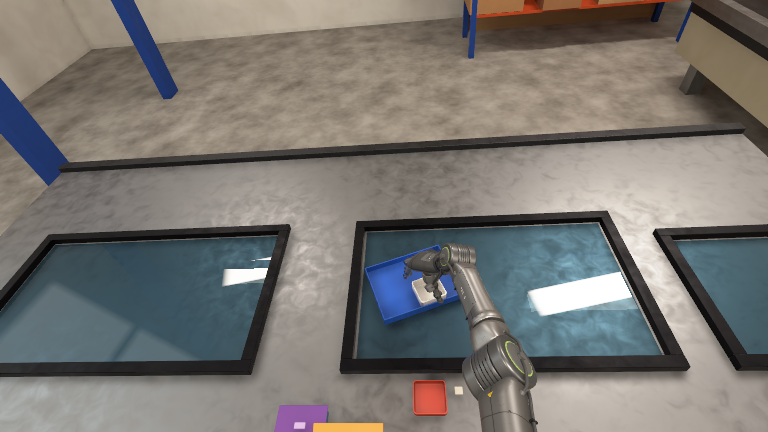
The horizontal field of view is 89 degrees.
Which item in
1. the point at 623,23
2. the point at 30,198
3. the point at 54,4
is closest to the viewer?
the point at 30,198

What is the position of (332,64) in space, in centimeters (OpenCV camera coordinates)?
(-62.1, -182.6, 473.2)

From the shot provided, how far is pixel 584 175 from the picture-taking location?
65.25 inches

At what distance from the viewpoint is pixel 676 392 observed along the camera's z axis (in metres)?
1.03

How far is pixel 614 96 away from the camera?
11.962 feet

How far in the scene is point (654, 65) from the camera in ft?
13.09

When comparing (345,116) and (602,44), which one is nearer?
(345,116)

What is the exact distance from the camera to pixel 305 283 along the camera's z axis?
1392 millimetres

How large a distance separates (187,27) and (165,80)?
180.2 cm

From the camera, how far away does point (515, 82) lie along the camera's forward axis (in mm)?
4006

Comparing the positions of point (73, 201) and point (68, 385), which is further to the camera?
point (73, 201)

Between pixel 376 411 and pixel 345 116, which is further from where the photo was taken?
pixel 345 116

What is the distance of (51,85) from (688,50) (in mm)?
7120

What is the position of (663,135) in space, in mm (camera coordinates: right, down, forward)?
(1262, -363, 1773)

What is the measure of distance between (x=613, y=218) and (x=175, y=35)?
636.6cm

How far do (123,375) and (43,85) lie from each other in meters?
5.76

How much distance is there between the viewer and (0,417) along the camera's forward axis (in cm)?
115.0

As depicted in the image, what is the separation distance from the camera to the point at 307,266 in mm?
1446

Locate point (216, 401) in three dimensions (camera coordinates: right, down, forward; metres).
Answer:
(-0.479, 0.531, 1.124)

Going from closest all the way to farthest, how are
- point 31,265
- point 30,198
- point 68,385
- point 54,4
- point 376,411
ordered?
point 376,411, point 68,385, point 31,265, point 30,198, point 54,4

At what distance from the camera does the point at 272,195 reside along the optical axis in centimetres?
175.5

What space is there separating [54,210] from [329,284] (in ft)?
4.71

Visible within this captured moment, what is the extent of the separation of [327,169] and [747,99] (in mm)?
3056
